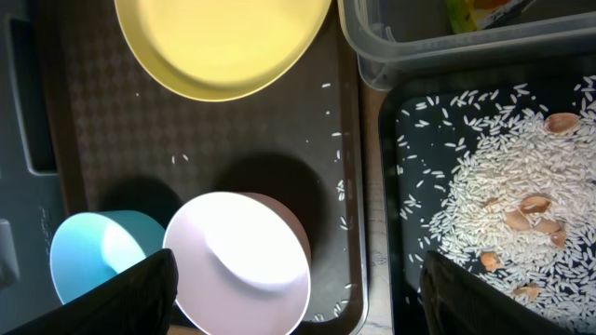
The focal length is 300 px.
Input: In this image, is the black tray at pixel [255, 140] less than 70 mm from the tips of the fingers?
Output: nope
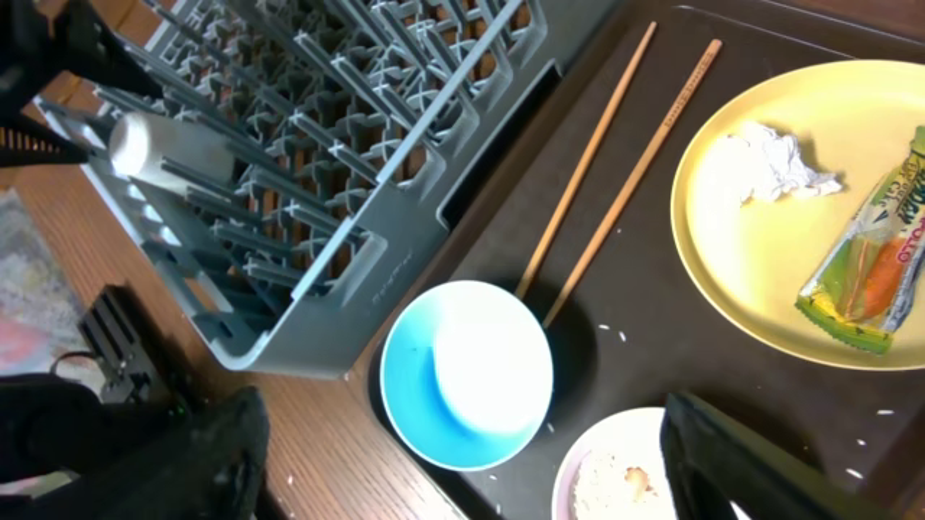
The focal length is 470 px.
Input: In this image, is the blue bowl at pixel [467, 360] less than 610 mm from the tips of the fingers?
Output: yep
